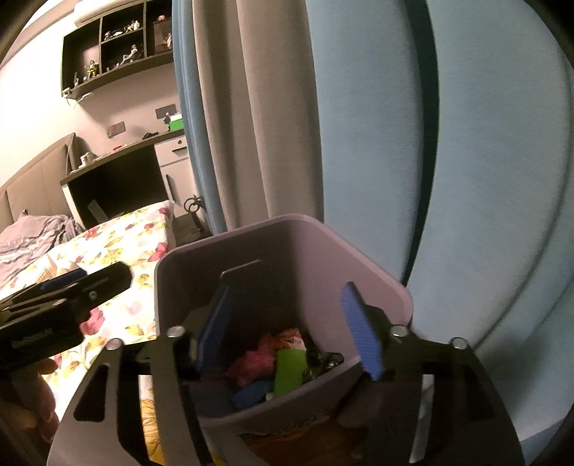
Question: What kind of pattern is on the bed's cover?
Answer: It has a colourful floral pattern on a pale background.

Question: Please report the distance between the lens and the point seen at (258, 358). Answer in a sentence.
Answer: Its depth is about 371 millimeters.

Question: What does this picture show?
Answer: It shows black gripper parts in front of an open bin holding a few colourful items, in a bedroom with a bed and long curtains.

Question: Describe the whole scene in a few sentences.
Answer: A large open grey-brown bin stands in a bedroom, with a few colourful items, including pink and green ones, at the bottom. To its left is a bed with a floral cover, and behind it are long blue and beige curtains. Black gripper parts reach in from the bottom and left of the view, and a dark shelf with small figures hangs on the wall in the background.

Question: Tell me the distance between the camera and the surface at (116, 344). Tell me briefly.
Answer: Roughly 62 millimeters.

